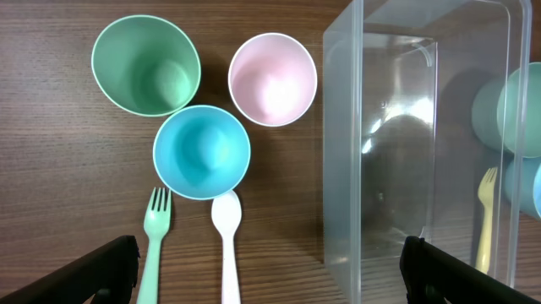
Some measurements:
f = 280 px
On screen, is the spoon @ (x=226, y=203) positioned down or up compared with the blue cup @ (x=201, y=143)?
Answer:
down
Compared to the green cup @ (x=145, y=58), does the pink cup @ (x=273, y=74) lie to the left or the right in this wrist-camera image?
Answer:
right
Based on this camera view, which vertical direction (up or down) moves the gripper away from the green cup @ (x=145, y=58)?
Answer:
down
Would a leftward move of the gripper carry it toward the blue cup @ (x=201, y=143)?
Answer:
yes
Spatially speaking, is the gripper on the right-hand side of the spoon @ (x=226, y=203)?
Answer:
yes
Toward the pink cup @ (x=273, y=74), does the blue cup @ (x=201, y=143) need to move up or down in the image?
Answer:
up
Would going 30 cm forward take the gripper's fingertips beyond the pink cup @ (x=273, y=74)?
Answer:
yes
